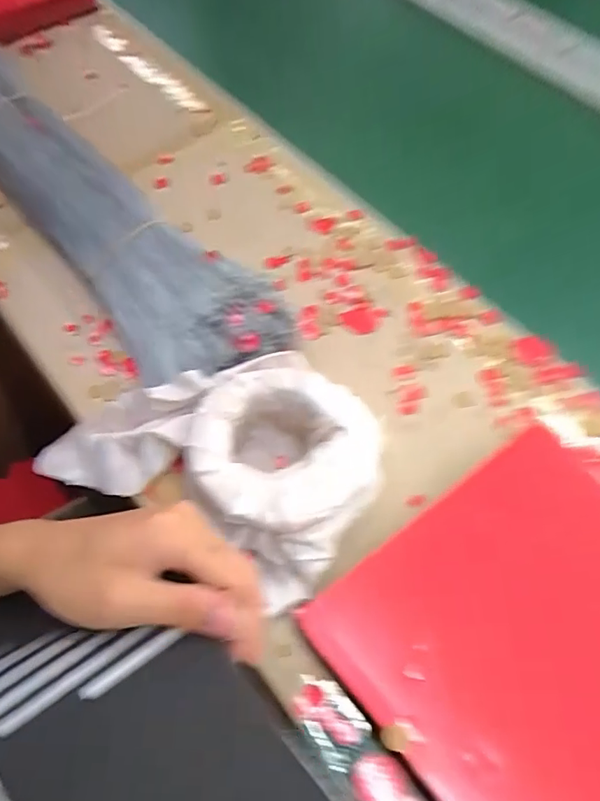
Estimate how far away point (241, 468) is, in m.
0.336
